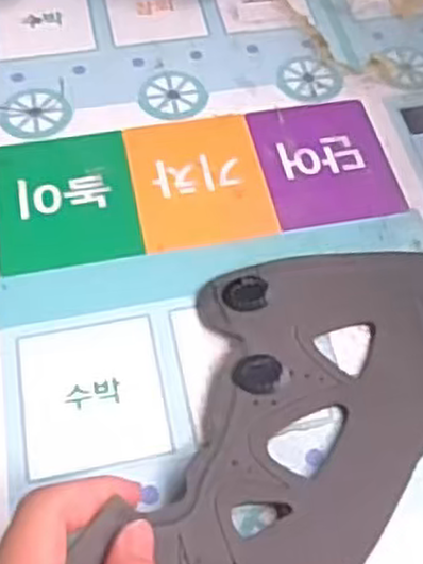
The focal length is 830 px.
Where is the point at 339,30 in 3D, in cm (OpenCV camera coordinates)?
(8.4, -16.5, 52.3)

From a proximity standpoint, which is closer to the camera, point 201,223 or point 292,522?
point 292,522

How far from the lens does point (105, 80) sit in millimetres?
490

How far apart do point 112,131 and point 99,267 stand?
0.091 meters

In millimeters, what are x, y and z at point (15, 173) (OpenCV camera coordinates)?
(-106, -59, 449)

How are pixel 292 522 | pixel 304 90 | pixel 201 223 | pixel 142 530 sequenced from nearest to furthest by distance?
pixel 142 530, pixel 292 522, pixel 201 223, pixel 304 90

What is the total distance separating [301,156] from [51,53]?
0.559 feet

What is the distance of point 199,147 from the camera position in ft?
1.515

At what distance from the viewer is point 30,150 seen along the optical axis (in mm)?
460

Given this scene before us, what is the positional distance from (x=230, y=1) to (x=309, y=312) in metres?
0.243

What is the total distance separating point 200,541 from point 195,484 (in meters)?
0.024

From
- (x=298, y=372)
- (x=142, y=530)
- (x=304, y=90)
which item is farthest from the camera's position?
(x=304, y=90)

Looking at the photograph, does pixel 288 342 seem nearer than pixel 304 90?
Yes

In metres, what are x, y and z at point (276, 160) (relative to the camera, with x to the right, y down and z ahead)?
(0.037, -0.068, 0.458)

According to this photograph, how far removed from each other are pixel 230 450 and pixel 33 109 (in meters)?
0.235

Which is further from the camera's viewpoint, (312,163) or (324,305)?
(312,163)

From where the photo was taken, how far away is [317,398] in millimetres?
378

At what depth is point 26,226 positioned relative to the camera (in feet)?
1.415

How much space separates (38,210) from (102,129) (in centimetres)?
6.6

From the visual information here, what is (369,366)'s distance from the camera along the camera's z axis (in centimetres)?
38.7

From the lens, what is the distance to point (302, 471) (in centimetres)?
35.9

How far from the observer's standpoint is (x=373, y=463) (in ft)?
1.197

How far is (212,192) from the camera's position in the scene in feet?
1.463
